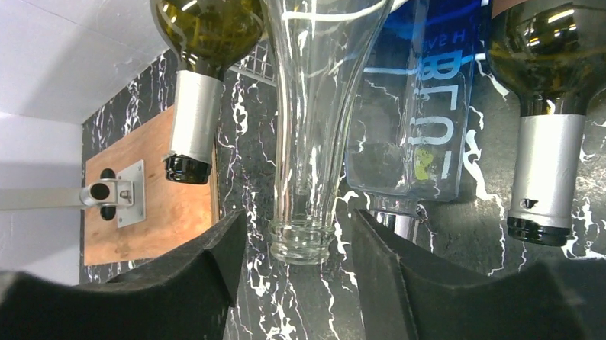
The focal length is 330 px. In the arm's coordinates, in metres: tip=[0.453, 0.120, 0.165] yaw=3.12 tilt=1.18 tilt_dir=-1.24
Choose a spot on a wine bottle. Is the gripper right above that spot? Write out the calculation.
Wine bottle: at (556, 40)
Spot straight below the gripper: (303, 215)
Error right in the picture ≈ 0.100 m
Error up in the picture ≈ 0.084 m
Picture right, in the arm's axes = (cos(yaw), sin(yaw)) = (cos(3.12), sin(3.12)) = (-1.000, 0.022)
Picture up, in the arm's axes = (-sin(yaw), cos(yaw)) = (-0.022, -1.000)
Move = error right × picture right + error up × picture up = 0.100 × (-1.000, 0.022) + 0.084 × (-0.022, -1.000) = (-0.102, -0.082) m
Goal = tip + move = (0.453, 0.120) + (-0.102, -0.082) = (0.351, 0.038) m
Length of the move = √((-0.102)² + (-0.082)²) = 0.131 m
Lined up (within 0.02 m)? 0.131 ≥ 0.02, so no
